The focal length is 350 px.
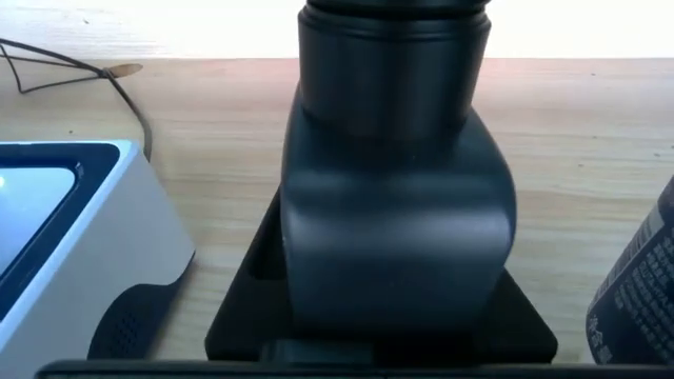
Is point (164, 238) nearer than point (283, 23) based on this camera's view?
Yes

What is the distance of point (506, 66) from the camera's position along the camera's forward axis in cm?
32.0

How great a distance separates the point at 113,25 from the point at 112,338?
16.56 inches

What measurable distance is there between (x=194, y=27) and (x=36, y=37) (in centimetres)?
21.2

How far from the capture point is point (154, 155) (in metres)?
0.250

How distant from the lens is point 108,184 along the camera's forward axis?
0.373 feet

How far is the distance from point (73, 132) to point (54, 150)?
0.668ft

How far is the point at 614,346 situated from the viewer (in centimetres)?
9.7

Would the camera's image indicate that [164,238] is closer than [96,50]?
Yes

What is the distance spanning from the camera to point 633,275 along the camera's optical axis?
9.4 cm

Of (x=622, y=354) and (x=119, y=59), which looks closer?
(x=622, y=354)

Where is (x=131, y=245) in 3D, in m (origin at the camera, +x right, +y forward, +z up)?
(-0.072, 0.121, -0.020)

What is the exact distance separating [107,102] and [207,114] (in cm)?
11.6

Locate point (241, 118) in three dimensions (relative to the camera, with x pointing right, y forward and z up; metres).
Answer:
(-0.077, 0.280, 0.058)

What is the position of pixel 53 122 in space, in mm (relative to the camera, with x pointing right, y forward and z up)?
(-251, 303, 60)

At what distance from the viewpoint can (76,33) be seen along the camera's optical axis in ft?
1.349

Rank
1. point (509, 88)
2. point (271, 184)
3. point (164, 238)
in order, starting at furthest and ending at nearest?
point (509, 88) > point (271, 184) > point (164, 238)

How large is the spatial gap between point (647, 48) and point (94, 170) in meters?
0.455

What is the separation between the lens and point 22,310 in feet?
0.277

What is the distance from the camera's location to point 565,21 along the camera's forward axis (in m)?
0.323

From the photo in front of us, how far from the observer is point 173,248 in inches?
5.74

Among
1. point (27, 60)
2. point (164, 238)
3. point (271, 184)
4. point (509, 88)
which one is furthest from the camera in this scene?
point (27, 60)

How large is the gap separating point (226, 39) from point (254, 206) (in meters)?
0.267
